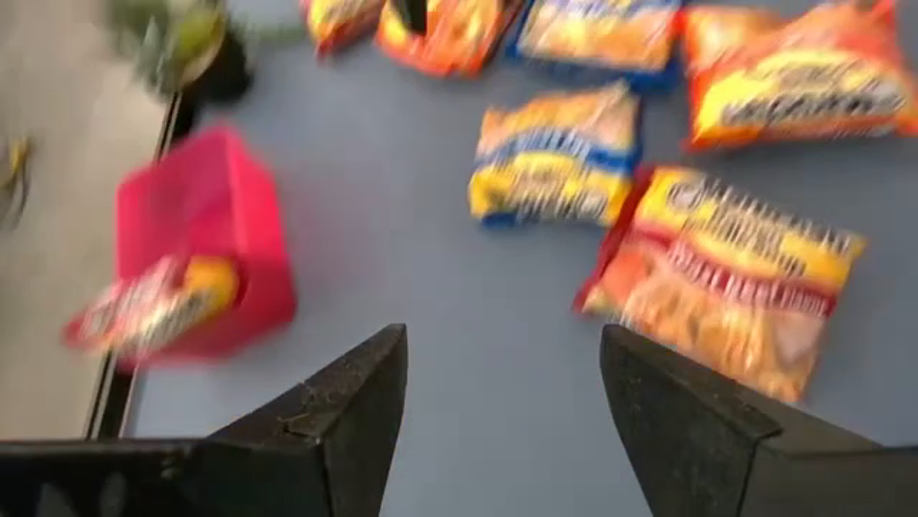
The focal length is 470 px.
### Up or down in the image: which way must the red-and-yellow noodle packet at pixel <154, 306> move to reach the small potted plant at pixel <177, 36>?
Up.

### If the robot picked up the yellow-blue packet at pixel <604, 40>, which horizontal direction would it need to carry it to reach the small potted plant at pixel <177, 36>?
Left.

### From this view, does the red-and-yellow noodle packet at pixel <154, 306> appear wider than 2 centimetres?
Yes.

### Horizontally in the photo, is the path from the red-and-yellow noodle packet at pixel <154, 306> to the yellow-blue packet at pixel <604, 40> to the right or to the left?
Right.

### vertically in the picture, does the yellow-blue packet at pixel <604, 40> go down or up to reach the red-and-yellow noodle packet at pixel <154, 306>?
Down.

